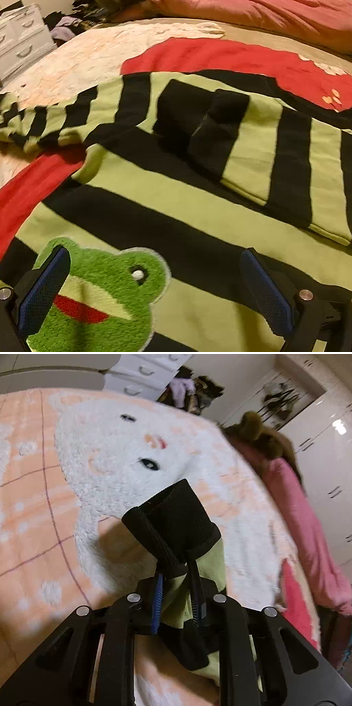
Input: Relative to the camera, is the red blanket near x=226, y=58 nearer than the spot at pixel x=38, y=131?
Output: No.
Input: Quick one: the spot at pixel x=299, y=164 nearer the lens than the spot at pixel x=264, y=292?
Output: No.
Input: Depth to the spot at pixel x=98, y=165, please. No need to be exact.
Output: 192 mm.
Input: Find the real distance, not the image one, between the red blanket near x=226, y=58 and the spot at pixel x=38, y=131. No need to be exact.
Output: 332 mm.
